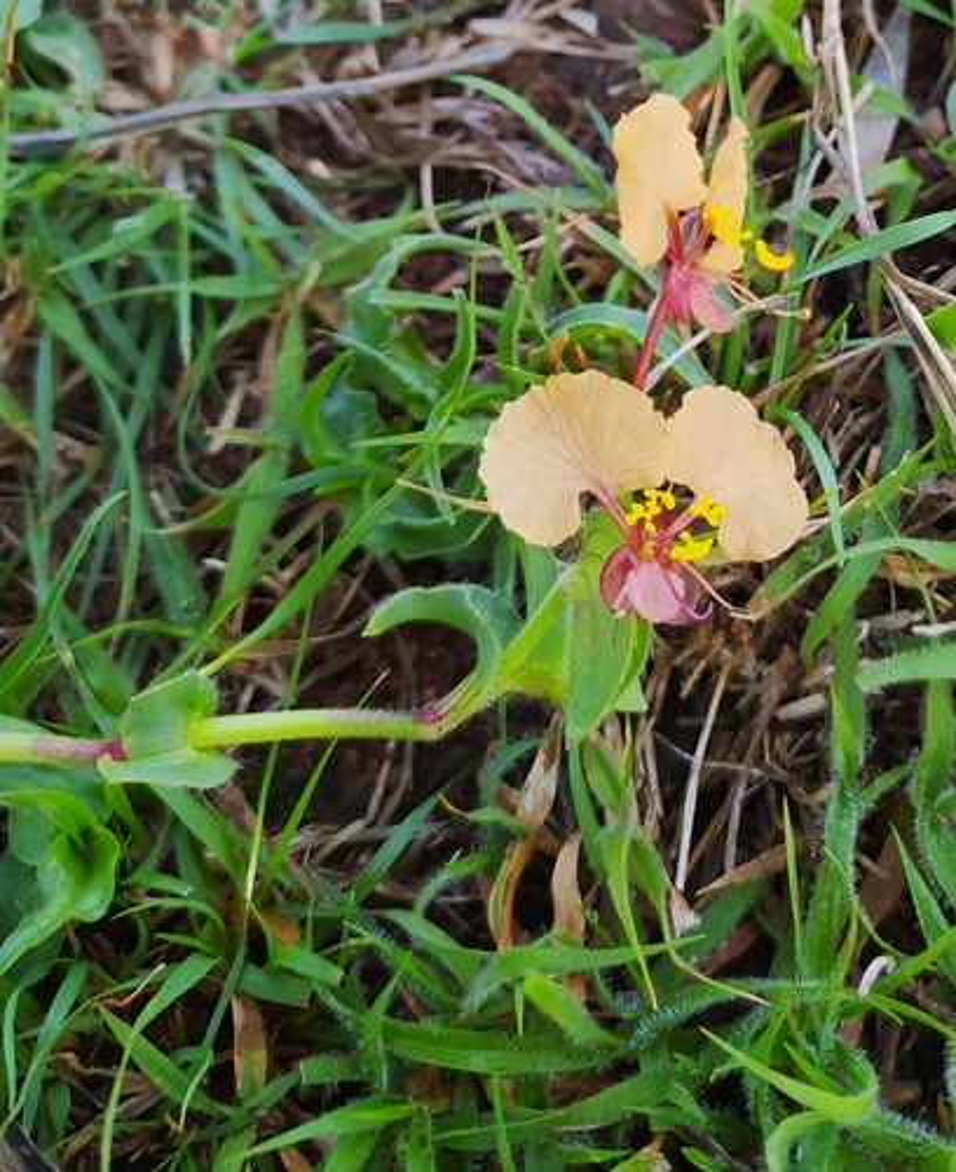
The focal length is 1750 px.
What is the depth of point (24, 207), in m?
0.20
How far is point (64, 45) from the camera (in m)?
0.21
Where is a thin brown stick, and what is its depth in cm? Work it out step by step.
Position in the image: (256, 101)
Edges: (8, 148), (519, 45)
Size in the image = sqrt((519 - 8)^2 + (148 - 45)^2) = 521 px
Physical size: about 6.0 cm
Depth = focal length * physical size / size in the image = 1750 * 6.0 / 521 = 20.2 cm
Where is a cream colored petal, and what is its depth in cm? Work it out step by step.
Position in the image: (570, 453)
Edges: (488, 498), (652, 406)
Size in the image = sqrt((652 - 488)^2 + (498 - 406)^2) = 188 px
Physical size: about 1.6 cm
Depth = focal length * physical size / size in the image = 1750 * 1.6 / 188 = 14.9 cm
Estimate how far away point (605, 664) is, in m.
0.15
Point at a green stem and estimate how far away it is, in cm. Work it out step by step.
Position in the image: (308, 727)
Edges: (190, 730), (436, 723)
Size in the image = sqrt((436 - 190)^2 + (730 - 723)^2) = 246 px
Physical size: about 2.3 cm
Depth = focal length * physical size / size in the image = 1750 * 2.3 / 246 = 16.4 cm
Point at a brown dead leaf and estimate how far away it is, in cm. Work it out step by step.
Position in the image: (526, 847)
Edges: (497, 945), (558, 720)
Size in the image = sqrt((558 - 497)^2 + (945 - 720)^2) = 233 px
Physical size: about 2.4 cm
Depth = focal length * physical size / size in the image = 1750 * 2.4 / 233 = 18.0 cm
